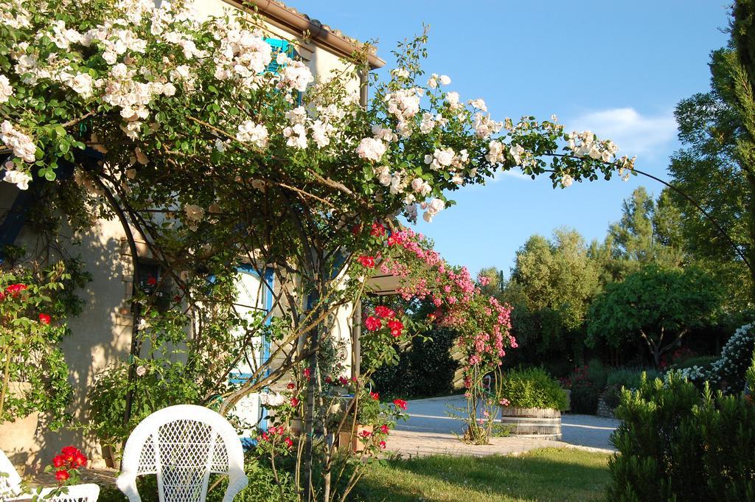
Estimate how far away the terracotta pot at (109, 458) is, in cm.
630.9
